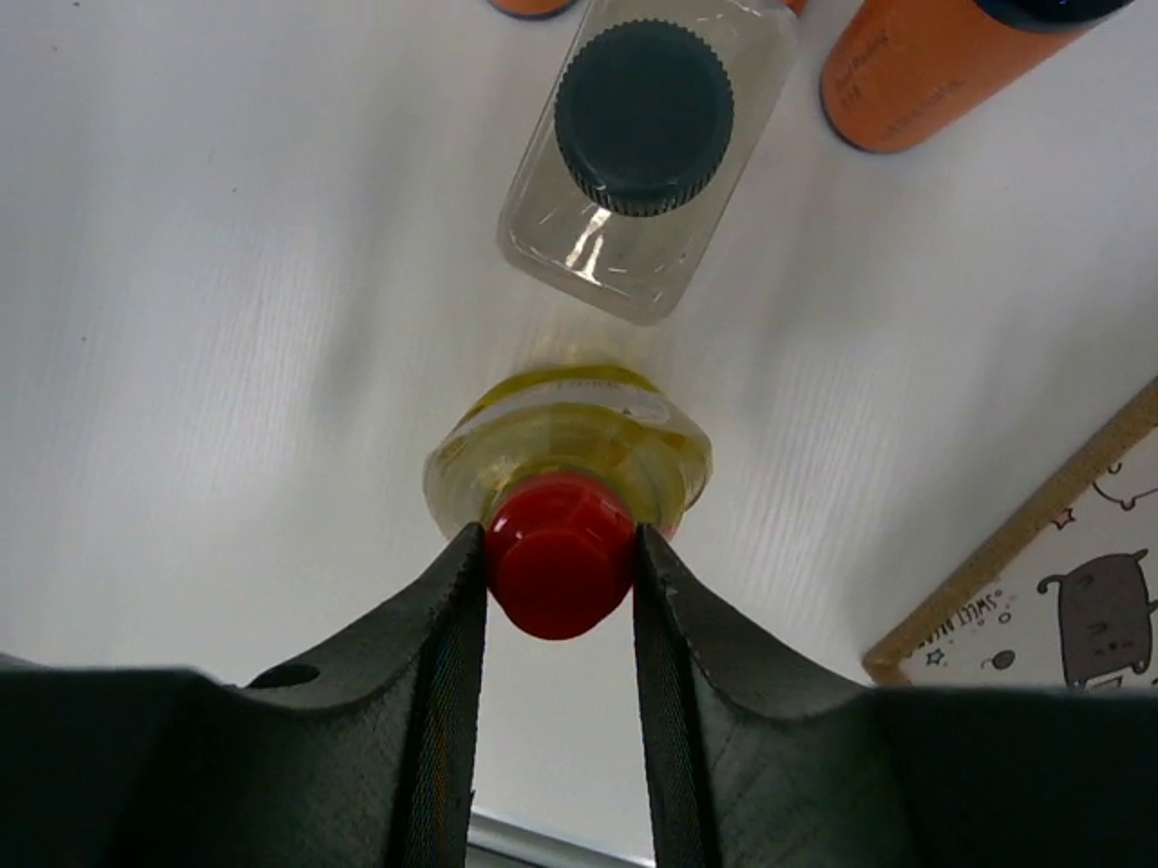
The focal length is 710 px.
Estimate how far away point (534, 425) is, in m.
0.168
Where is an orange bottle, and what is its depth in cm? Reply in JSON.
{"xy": [911, 64], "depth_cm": 21.6}
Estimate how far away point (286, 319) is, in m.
0.331
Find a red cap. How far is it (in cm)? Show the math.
Location: (561, 537)
Edge pixels: (560, 474), (560, 639)
Size in the image = 639 − 474 = 165 px
Real size ≈ 3.0 cm
Distance from the camera = focal length × real size / size in the image = 710 × 3.0 / 165 = 12.9 cm
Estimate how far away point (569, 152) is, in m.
0.141
